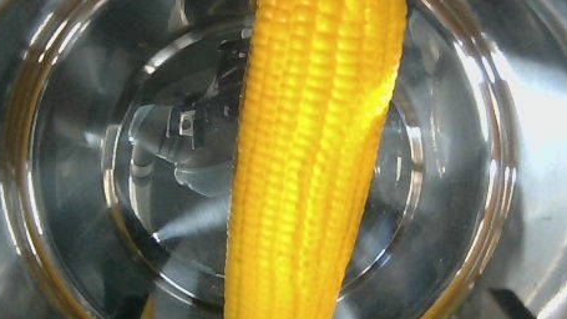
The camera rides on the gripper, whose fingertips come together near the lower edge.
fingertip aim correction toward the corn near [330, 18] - right: 1 centimetre / up: 8 centimetres
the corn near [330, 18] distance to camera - 18 centimetres
